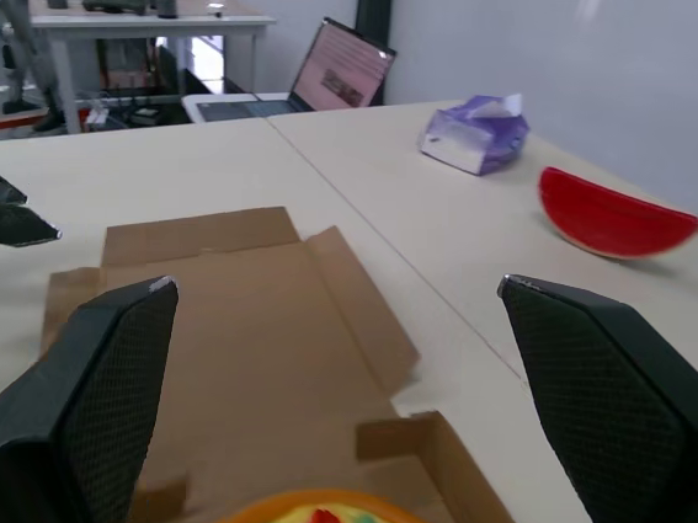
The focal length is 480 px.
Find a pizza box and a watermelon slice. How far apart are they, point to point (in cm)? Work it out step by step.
Pizza box: pixel (292, 353), depth ≈ 34.5 cm
Watermelon slice: pixel (612, 224), depth ≈ 45.4 cm
Gap in the image plane ≈ 31.7 cm
Depth gap = 45.4 − 34.5 = 10.9 cm
Distance = √(gap in the image plane² + depth gap²) = √(31.7² + 10.9²) = 33.5 cm
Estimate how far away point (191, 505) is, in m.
0.25
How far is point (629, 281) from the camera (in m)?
0.45
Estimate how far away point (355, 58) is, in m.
0.98
